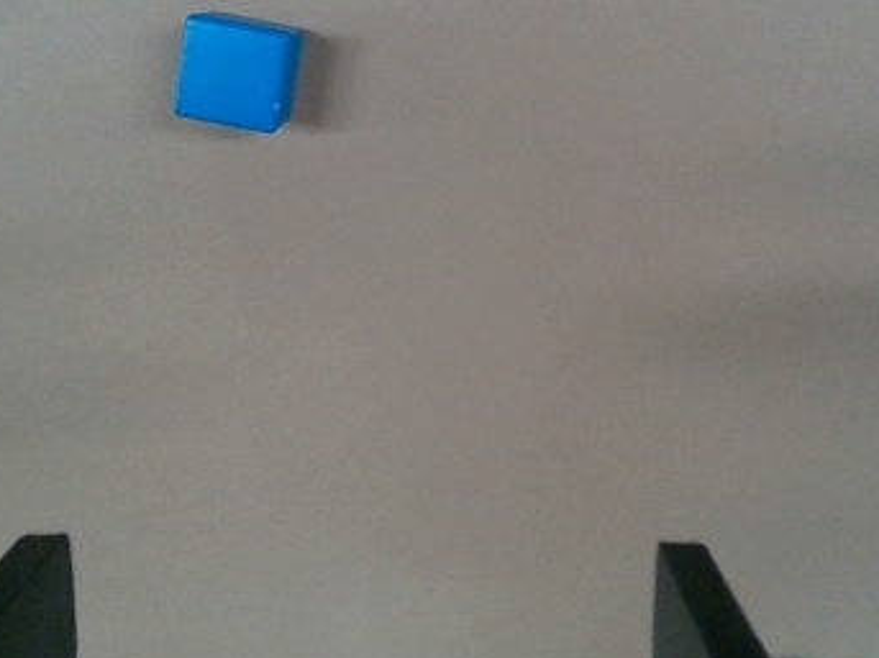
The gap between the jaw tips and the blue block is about 34.0cm.
